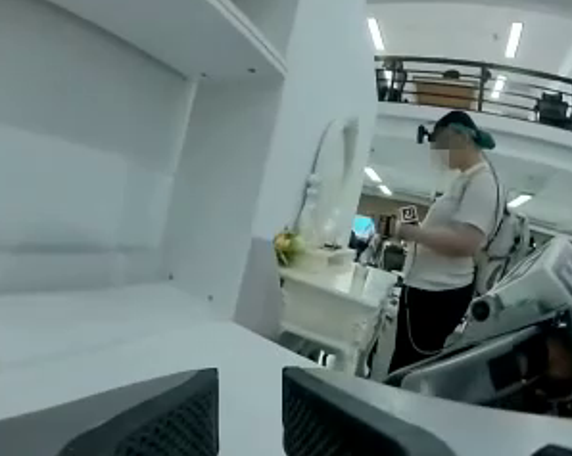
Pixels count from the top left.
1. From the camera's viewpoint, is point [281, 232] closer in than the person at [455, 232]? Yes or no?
no
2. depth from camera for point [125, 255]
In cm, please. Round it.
58 cm, roughly.
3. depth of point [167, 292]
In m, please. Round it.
Somewhere near 0.62 m.
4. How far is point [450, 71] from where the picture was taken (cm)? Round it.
Maybe 395 cm.
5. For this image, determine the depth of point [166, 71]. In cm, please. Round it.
That's 58 cm.
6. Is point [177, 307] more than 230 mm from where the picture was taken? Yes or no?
yes
